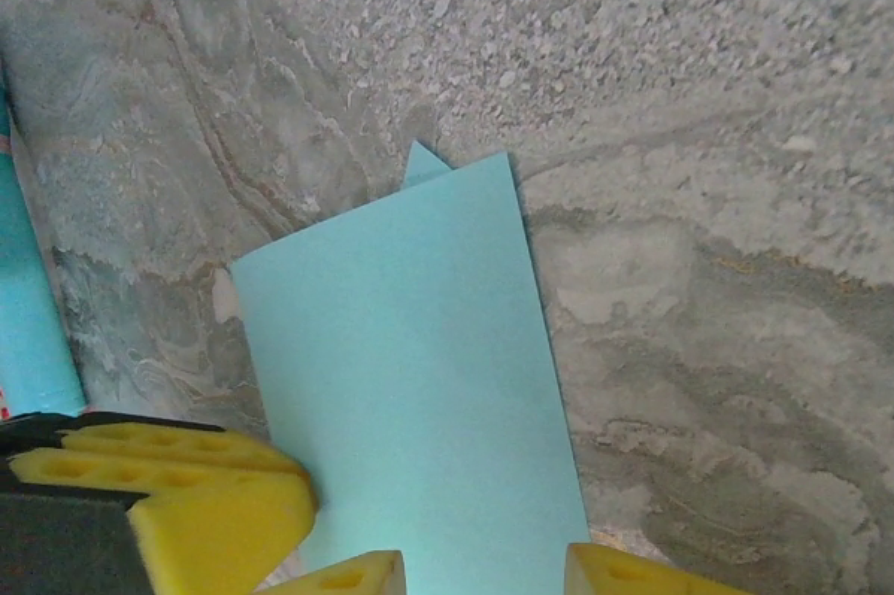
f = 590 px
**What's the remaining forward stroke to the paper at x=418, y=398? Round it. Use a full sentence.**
Counting only the direction the gripper points, the paper at x=418, y=398 is ahead of the jaw tips by 0.04 m.

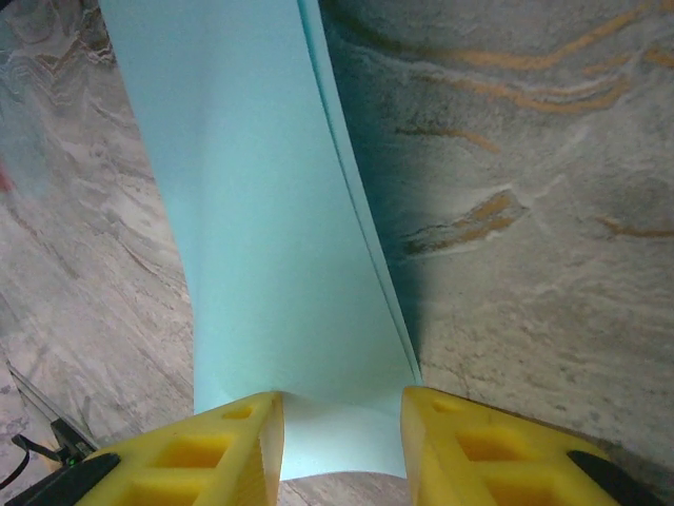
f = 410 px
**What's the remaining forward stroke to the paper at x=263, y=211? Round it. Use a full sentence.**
Counting only the direction the gripper points, the paper at x=263, y=211 is ahead of the jaw tips by 0.02 m.

